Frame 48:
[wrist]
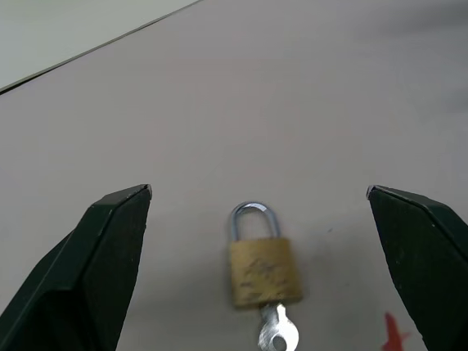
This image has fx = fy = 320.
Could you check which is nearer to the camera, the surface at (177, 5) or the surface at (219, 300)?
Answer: the surface at (219, 300)
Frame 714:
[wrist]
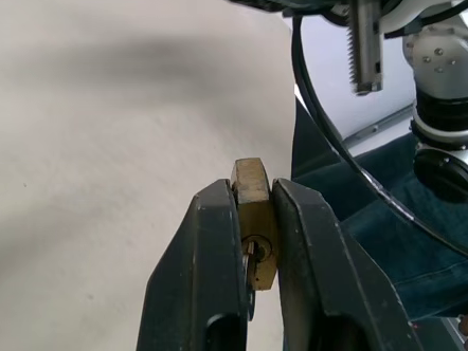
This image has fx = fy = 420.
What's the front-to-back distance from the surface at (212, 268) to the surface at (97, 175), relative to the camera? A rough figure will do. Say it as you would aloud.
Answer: fifteen centimetres
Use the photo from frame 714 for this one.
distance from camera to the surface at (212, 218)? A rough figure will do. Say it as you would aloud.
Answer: eight centimetres
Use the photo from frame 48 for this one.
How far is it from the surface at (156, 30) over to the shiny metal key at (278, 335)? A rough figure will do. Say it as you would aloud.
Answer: twenty centimetres
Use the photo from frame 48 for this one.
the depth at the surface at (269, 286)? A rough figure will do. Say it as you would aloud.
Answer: eleven centimetres
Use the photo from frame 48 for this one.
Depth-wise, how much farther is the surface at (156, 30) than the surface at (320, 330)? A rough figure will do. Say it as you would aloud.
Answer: eleven centimetres
